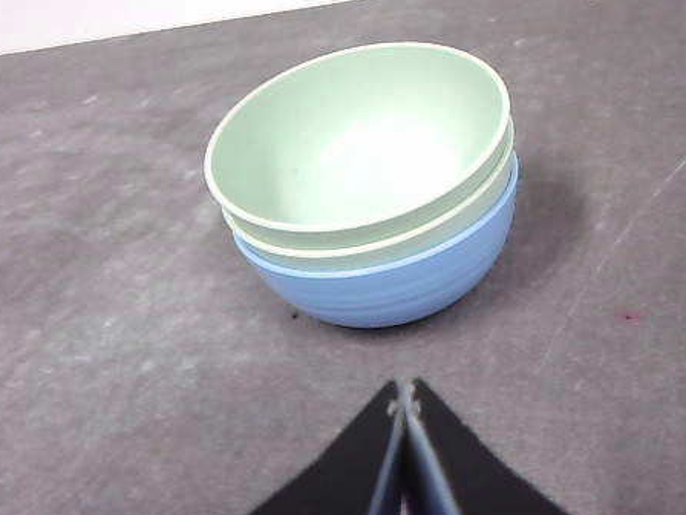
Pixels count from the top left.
| the stacked bowls near (365,183) observed depth | 14.8 in. |
| camera-to-point at (313,443) distance | 11.0 in. |
| sensor-to-blue bowl near (380,281) distance | 10.7 in. |
